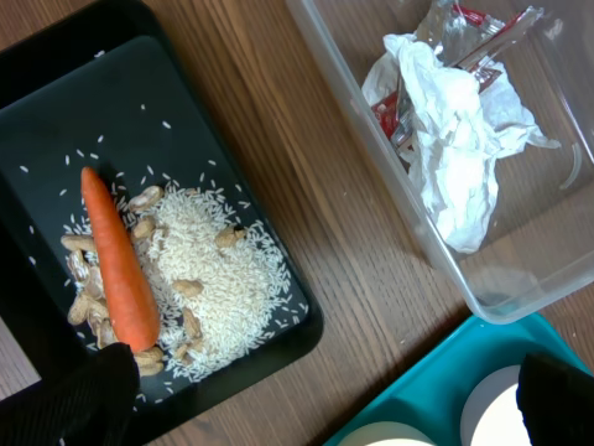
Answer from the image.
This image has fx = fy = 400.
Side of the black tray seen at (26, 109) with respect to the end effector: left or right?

left

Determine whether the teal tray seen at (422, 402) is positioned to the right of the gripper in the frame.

yes

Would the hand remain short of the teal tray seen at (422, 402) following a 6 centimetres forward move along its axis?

yes

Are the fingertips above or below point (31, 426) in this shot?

above

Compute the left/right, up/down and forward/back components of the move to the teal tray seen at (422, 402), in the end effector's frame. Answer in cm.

7.7 right, 20.3 down and 16.0 forward

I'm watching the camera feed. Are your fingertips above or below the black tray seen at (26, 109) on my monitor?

below

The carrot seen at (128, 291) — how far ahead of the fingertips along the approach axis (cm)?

15.9

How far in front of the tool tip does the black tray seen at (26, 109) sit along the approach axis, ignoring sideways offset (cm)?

22.5

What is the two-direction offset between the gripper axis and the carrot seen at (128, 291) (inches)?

5.5 left and 3.7 down

